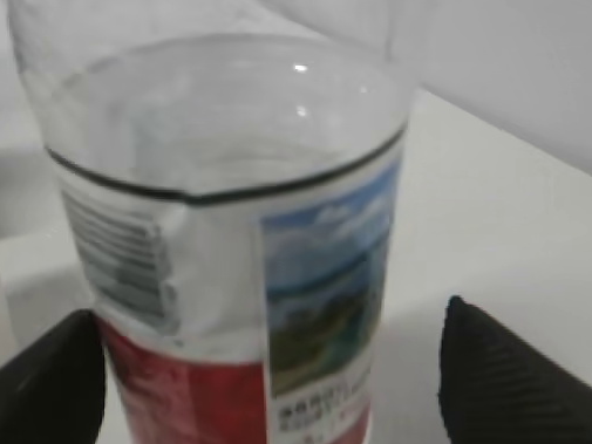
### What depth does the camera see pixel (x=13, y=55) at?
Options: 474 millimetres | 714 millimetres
474 millimetres

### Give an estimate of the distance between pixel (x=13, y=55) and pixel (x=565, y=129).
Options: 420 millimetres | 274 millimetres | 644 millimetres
420 millimetres

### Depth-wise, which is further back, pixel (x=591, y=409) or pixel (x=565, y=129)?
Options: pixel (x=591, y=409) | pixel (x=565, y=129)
pixel (x=565, y=129)

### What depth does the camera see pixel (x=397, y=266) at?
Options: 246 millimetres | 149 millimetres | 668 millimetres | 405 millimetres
246 millimetres

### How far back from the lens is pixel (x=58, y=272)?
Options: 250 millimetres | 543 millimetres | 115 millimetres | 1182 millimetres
250 millimetres

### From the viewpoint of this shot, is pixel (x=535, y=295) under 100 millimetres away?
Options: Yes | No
No

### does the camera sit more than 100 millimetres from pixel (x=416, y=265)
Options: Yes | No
Yes

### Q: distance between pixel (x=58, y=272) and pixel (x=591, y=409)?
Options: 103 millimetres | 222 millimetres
222 millimetres

